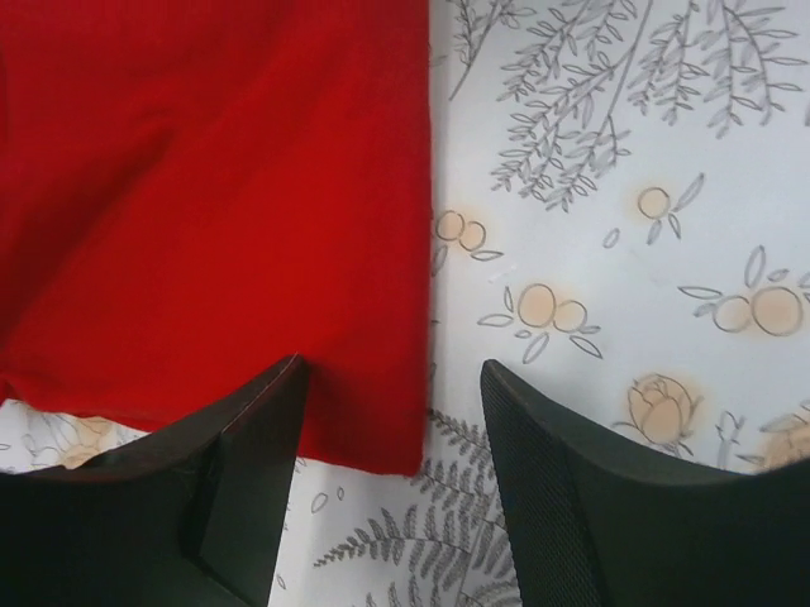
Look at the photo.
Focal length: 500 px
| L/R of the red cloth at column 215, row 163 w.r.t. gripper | left |
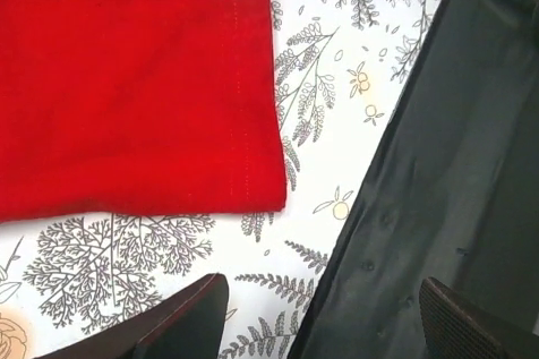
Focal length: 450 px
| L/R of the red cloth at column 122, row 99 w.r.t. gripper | left |
